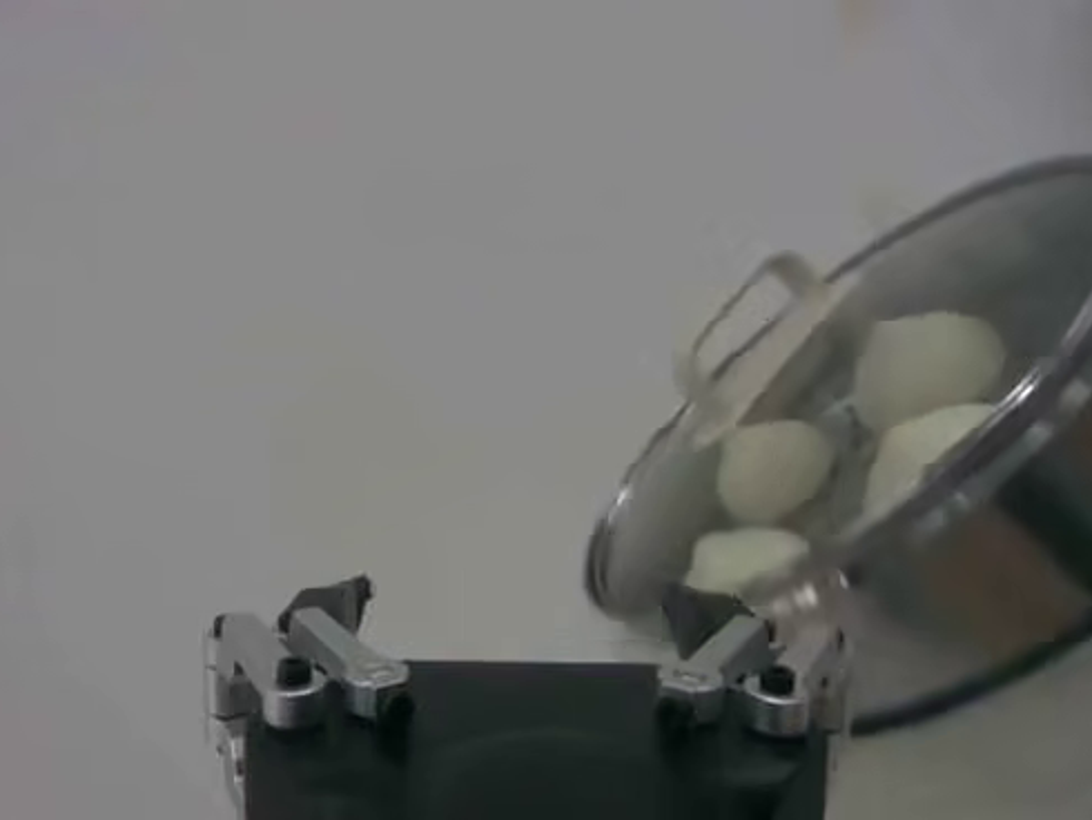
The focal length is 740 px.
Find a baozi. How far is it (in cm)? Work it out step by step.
Position in the image: (774, 469)
Endpoints: (718, 473), (827, 473)
Apparent size = 827 - 718 = 109 px
True size ≈ 6.3 cm
Depth = focal length × true size / apparent size = 740 × 6.3 / 109 = 42.8 cm
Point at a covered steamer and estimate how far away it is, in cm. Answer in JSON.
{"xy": [1019, 538], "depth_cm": 23.8}
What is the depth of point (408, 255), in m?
0.662
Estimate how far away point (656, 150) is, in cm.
69.3
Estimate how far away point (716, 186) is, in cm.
69.6
